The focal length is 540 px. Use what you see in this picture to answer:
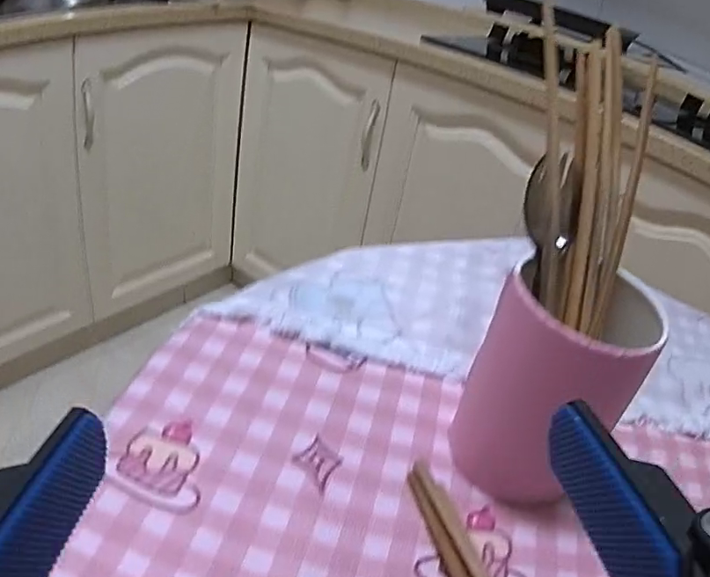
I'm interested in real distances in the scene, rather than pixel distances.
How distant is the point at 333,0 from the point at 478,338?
1352mm

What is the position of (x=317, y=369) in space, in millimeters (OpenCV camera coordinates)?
(-22, 49, 321)

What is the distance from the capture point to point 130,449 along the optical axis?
0.810 feet

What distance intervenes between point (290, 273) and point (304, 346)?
0.256 feet

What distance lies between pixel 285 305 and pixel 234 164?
3.382 feet

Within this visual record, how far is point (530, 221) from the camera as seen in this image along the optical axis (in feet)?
0.829

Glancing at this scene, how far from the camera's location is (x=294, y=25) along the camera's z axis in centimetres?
103.7

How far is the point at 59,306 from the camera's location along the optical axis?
3.546ft

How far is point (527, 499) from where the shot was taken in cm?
25.7

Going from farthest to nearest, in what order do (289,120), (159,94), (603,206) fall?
(289,120)
(159,94)
(603,206)

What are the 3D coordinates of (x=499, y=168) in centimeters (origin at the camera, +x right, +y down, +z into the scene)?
(24.9, -20.3, 89.2)

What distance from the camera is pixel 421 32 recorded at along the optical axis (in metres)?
1.038

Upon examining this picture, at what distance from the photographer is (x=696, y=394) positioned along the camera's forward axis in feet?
1.138

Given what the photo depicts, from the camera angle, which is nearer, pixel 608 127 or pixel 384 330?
pixel 608 127

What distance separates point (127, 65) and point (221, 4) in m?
0.253

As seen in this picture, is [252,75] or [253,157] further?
[253,157]

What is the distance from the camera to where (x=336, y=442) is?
0.278m

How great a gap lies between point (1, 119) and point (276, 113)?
603 mm

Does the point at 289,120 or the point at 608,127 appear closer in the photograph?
the point at 608,127

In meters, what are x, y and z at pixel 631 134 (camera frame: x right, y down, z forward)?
(0.418, -0.225, 0.715)

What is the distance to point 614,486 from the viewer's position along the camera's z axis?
0.276ft

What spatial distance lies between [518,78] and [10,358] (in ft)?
3.806

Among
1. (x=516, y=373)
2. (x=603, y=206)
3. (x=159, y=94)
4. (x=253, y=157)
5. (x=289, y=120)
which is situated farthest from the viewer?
(x=253, y=157)
